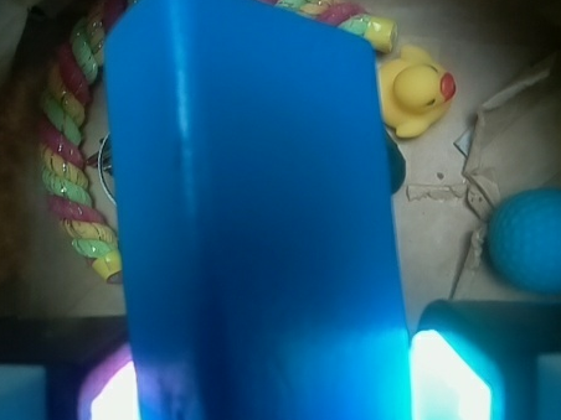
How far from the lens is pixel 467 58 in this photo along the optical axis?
16.7 cm

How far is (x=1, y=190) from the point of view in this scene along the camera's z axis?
0.17m

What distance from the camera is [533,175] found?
0.17 metres

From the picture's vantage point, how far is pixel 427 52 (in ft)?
0.55

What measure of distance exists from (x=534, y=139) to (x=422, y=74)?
6.2cm

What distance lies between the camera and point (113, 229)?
178 millimetres

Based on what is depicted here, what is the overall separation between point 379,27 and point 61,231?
0.16 m

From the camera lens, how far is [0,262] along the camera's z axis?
172 mm

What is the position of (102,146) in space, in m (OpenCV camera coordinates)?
(-0.076, -0.027, 0.172)

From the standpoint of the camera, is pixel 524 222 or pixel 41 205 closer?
pixel 524 222

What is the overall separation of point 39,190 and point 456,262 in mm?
186

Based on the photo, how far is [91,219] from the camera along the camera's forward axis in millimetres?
170

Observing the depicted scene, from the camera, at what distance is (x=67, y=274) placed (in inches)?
7.13

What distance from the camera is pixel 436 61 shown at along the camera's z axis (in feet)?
0.55

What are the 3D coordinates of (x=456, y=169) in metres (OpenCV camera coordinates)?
(0.074, -0.017, 0.172)

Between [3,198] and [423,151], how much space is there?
183 mm

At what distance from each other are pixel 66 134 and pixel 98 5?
5.5 cm

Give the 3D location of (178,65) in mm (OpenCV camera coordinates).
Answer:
(-13, -19, 51)

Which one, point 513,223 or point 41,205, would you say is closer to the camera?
point 513,223

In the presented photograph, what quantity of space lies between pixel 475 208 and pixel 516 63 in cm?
6.3

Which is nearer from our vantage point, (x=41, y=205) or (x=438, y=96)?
(x=438, y=96)
